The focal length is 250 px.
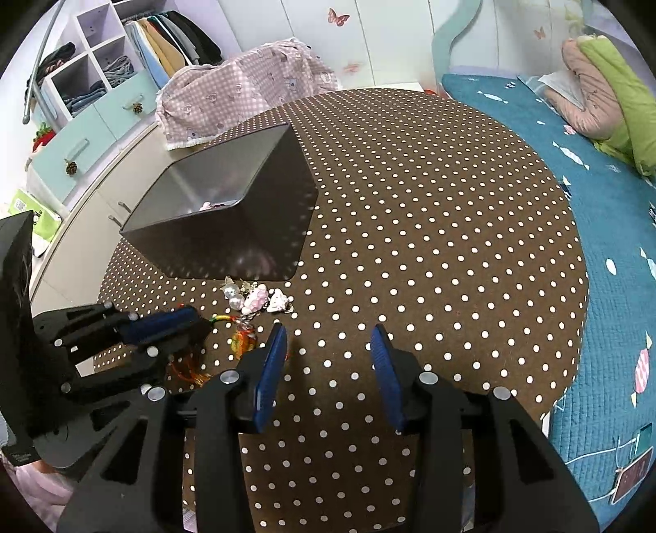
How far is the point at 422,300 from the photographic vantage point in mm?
136

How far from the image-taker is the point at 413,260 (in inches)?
5.93

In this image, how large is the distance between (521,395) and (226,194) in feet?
0.95

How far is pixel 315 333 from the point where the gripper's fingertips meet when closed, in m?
0.01

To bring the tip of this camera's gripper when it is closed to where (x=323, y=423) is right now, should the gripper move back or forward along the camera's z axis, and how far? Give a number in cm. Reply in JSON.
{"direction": "back", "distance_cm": 1.8}

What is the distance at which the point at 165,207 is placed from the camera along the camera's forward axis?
211 millimetres

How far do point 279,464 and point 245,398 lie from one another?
2.81 inches

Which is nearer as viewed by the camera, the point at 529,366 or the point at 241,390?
the point at 241,390

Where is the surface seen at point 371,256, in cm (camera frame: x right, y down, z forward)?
(2.8, -0.7, 16.1)

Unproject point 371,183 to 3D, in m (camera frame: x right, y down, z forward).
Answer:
(0.037, -0.071, 0.204)

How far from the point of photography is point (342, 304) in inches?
5.83

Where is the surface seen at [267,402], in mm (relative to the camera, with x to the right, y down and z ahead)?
(-20, 44, 73)

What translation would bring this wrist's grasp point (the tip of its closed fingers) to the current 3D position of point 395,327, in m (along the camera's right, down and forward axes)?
(0.036, -0.004, 0.001)

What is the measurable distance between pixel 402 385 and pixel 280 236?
11.3 centimetres

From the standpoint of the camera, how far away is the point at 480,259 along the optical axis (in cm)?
13.7

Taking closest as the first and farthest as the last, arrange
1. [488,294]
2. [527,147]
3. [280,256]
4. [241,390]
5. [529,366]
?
[241,390] < [529,366] < [488,294] < [280,256] < [527,147]

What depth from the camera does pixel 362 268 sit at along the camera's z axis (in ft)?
0.52

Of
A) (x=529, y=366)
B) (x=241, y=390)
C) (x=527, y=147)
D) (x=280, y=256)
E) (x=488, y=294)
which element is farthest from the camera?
(x=527, y=147)

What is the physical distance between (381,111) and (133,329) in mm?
356

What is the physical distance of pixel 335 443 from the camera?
0.10 metres

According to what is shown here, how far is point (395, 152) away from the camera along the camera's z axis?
8.73 inches

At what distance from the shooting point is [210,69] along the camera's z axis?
3.227 ft

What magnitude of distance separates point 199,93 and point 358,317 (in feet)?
3.60

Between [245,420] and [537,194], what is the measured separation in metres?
0.24

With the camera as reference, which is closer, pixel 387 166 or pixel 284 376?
pixel 284 376

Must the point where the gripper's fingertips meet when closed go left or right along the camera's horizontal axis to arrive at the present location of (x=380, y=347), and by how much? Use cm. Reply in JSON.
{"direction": "right", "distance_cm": 2.1}

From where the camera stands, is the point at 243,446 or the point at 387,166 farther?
the point at 387,166
